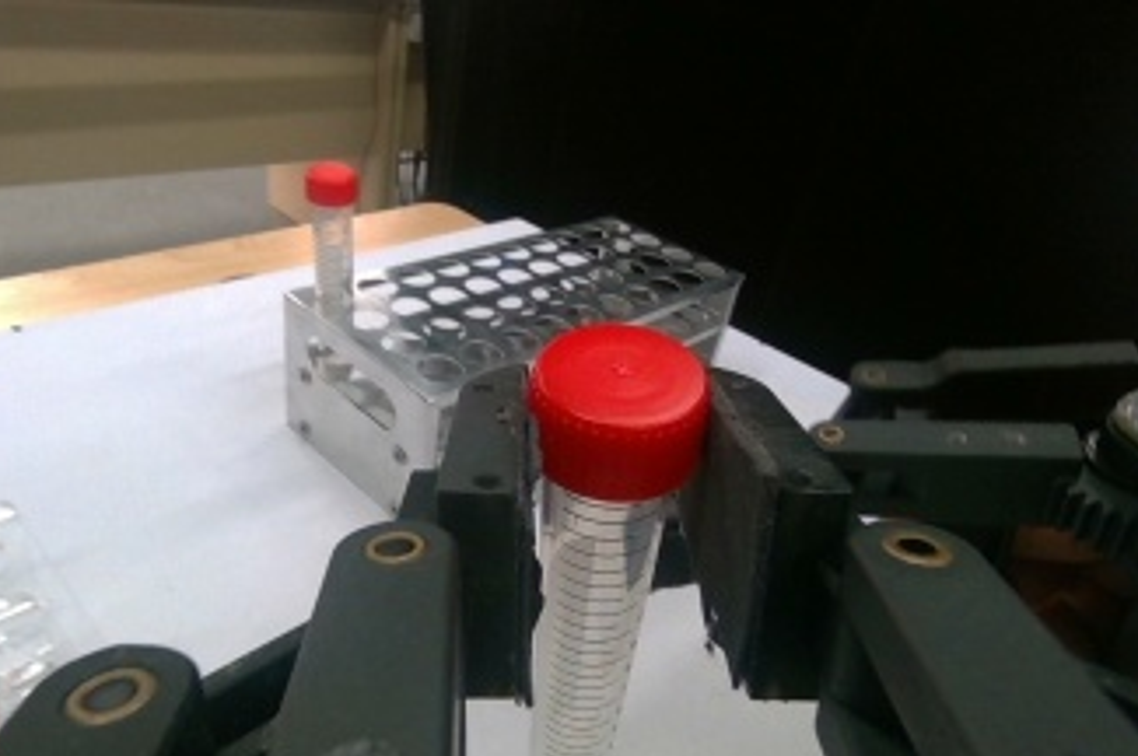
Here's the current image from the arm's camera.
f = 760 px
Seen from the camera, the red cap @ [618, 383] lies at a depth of 100 millimetres.
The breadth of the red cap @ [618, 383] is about 22 millimetres.
